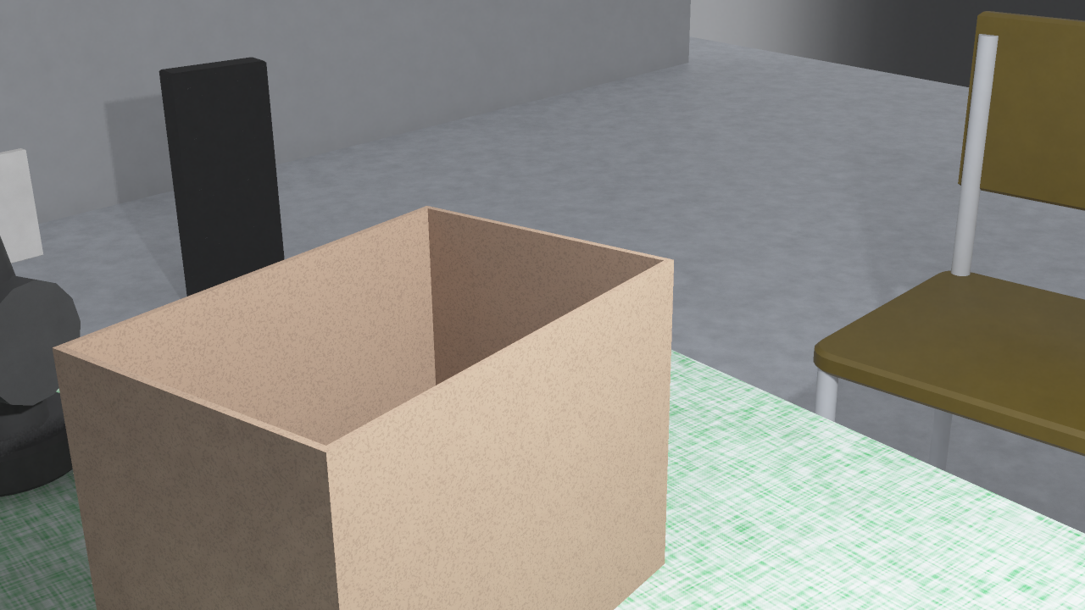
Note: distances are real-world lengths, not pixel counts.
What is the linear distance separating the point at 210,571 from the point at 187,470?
0.184 ft

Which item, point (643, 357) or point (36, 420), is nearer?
point (643, 357)

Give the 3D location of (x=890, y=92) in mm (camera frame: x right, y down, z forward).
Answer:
(1440, -879, 5195)

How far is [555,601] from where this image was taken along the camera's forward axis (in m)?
0.742

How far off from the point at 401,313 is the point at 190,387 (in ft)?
0.603

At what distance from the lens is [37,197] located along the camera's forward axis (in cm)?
365.4

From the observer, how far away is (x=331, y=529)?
56.3 centimetres

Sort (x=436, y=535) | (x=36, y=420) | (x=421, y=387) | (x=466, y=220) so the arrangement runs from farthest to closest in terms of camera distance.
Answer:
(x=36, y=420)
(x=421, y=387)
(x=466, y=220)
(x=436, y=535)

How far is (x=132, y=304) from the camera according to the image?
10.082ft

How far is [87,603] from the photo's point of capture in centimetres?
81.9

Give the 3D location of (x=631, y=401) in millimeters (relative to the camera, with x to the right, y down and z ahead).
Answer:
(55, 59, 767)

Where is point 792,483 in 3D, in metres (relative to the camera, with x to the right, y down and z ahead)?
(0.190, 0.136, 0.954)

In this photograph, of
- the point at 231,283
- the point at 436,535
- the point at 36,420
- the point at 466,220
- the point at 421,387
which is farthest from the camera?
the point at 36,420

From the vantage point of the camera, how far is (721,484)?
954 millimetres

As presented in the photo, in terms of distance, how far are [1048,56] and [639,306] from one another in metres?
1.218

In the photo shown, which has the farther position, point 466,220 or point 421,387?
point 421,387

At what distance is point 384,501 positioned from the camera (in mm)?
589

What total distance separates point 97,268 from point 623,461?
2.823 metres

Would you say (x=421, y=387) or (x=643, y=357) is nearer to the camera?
(x=643, y=357)

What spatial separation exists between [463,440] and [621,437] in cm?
16.3

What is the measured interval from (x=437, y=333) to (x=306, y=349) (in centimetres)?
12.7

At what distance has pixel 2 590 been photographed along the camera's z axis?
0.834 m

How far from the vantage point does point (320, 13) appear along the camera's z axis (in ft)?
13.889
